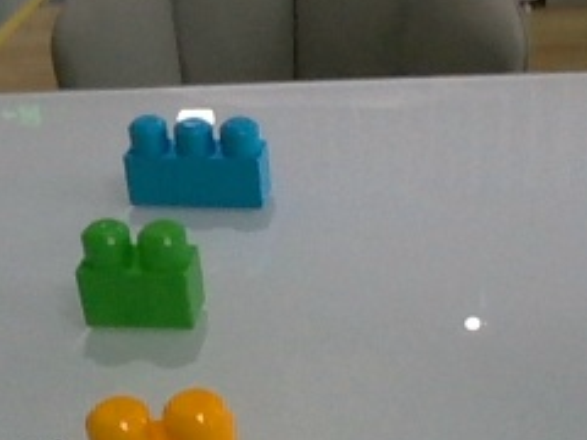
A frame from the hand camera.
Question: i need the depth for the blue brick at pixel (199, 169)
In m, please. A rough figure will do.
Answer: 0.66 m

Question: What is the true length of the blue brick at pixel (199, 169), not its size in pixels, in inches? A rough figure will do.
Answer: 4 in

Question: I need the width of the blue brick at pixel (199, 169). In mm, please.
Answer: 59 mm

